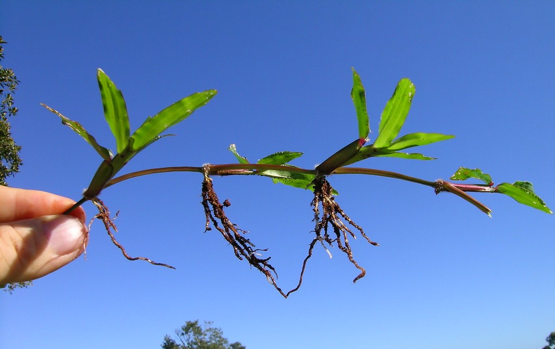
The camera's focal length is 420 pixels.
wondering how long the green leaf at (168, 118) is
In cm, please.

roughly 3.9 cm

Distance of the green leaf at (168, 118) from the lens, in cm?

roughly 16.1 cm

